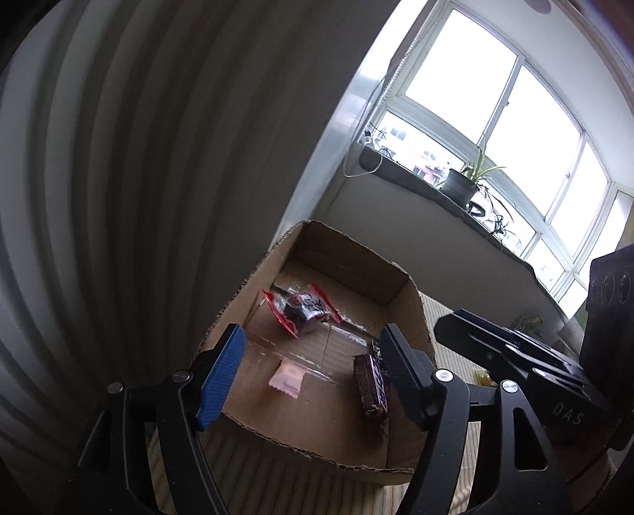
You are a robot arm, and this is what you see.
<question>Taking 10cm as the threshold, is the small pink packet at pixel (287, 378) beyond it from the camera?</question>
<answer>Yes.</answer>
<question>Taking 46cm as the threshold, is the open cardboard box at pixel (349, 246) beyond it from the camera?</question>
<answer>No.</answer>
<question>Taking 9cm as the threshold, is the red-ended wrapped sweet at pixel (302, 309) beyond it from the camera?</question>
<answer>Yes.</answer>
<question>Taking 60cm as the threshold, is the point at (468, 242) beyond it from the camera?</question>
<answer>Yes.</answer>
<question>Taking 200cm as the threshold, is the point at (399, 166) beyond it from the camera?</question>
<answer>No.</answer>
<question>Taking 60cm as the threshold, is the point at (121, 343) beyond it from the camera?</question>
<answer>No.</answer>
